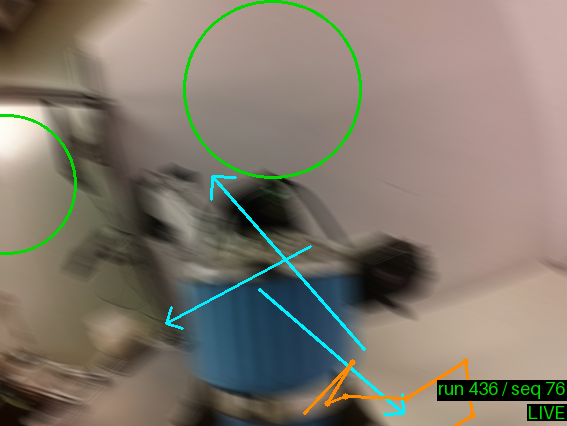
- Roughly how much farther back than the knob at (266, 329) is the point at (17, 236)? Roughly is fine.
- About 1438 millimeters
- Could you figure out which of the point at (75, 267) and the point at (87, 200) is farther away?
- The point at (87, 200)
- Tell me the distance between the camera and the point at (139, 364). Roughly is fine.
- About 752 millimeters
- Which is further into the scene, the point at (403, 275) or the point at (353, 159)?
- The point at (353, 159)
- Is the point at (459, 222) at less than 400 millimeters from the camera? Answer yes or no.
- No
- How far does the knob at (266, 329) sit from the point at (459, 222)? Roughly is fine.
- About 672 millimeters
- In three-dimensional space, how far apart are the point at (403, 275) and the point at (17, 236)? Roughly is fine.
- About 2216 millimeters
